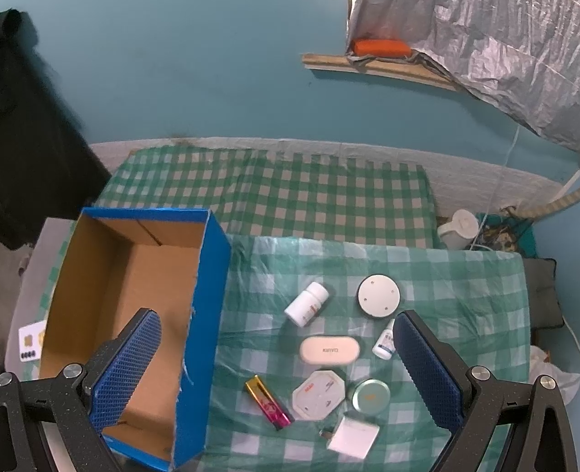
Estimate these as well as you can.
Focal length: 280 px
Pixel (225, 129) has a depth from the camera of 90 cm.
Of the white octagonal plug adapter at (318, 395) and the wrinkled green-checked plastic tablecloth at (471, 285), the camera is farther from the wrinkled green-checked plastic tablecloth.
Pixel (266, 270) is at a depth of 40 cm.
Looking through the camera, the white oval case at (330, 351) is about 32 cm away.
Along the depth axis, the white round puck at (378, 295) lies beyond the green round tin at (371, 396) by 9 cm.
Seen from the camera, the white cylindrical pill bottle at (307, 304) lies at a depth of 35 cm.
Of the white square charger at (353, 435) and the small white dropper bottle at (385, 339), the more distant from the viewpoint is the small white dropper bottle.
